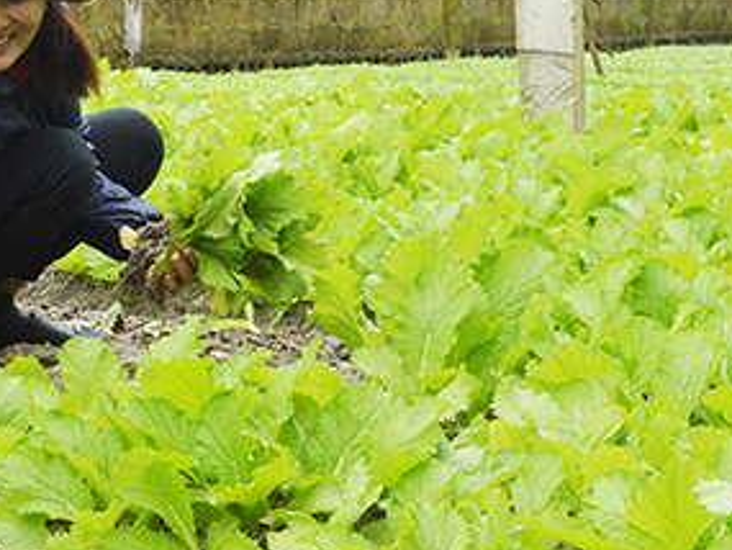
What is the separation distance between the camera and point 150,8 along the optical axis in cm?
1568

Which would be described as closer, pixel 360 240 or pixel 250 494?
pixel 250 494

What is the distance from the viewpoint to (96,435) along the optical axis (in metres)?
2.32

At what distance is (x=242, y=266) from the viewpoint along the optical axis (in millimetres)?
4142

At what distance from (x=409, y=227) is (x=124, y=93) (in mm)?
4546

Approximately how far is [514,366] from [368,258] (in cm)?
90

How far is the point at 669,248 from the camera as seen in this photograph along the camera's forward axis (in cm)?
360

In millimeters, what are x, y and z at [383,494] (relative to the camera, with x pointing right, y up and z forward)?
(26, -318, 2361)

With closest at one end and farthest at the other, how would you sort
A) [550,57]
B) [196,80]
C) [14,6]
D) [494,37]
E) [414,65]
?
1. [14,6]
2. [550,57]
3. [196,80]
4. [414,65]
5. [494,37]

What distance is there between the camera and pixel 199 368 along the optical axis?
91.5 inches

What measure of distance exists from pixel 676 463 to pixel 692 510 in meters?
0.06

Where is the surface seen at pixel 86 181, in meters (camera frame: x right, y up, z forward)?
(-0.67, 0.22, 3.93)

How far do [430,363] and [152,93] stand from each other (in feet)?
18.7

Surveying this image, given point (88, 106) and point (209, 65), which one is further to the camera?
point (209, 65)

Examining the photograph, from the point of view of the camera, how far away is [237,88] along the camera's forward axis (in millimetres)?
9921

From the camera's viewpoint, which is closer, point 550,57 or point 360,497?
point 360,497

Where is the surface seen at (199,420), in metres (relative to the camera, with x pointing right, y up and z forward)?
(-0.24, -0.20, 2.31)

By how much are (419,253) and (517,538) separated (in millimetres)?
944

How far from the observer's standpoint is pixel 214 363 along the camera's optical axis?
9.15 ft

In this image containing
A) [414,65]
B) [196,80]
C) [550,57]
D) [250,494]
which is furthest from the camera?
[414,65]

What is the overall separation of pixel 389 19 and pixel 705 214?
51.0 feet

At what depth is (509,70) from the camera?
44.1 feet

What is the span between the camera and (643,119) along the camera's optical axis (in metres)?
6.86
